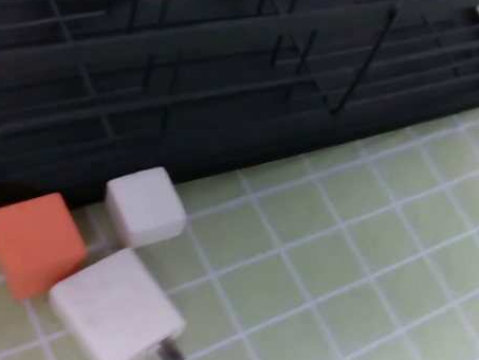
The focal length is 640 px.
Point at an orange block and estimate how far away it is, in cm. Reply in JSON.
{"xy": [34, 244], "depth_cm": 31.3}
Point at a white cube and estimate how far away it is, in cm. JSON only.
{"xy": [145, 205], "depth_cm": 35.1}
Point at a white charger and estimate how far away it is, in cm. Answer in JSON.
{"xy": [116, 310], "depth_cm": 32.0}
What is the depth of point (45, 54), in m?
0.25
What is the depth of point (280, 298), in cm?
38.5
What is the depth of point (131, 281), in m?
0.33
